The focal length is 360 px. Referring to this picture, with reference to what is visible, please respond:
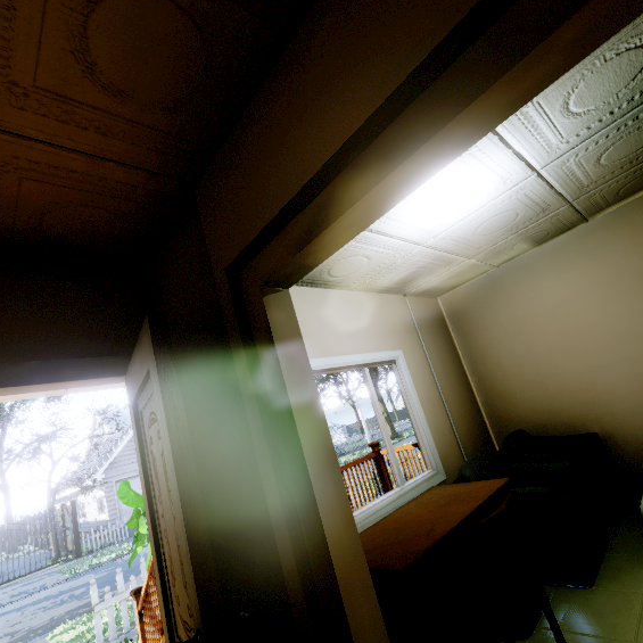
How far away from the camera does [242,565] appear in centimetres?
159

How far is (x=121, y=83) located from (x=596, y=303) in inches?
179

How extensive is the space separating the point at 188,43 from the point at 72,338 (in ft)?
5.13

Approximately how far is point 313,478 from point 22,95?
161 centimetres

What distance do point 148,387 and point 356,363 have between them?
84.8 inches

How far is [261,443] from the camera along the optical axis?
1.42m

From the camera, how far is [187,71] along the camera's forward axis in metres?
1.31

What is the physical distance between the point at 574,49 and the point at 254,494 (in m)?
1.72

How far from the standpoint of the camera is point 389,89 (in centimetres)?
99

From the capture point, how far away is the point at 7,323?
1.84 metres

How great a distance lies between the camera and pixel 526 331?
4408 mm

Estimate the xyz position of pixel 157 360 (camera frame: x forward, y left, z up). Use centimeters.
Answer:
(132, 60, -14)

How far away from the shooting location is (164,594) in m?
1.68

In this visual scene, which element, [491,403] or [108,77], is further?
[491,403]

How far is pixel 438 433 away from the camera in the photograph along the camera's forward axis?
3.89 metres

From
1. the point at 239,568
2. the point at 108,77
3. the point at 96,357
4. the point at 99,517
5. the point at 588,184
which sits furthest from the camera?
the point at 99,517

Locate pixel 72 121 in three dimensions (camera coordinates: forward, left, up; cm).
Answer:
(136, 90, 72)

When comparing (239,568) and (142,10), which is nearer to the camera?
(142,10)

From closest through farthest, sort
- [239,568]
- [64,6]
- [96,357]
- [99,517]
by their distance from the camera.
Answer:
[64,6] < [239,568] < [96,357] < [99,517]

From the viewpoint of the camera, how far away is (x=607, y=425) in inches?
151

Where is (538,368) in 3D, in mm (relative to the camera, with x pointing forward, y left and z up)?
(4303, -2593, -568)

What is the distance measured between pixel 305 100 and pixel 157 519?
1.91m

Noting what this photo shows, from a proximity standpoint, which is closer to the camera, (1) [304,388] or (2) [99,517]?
(1) [304,388]
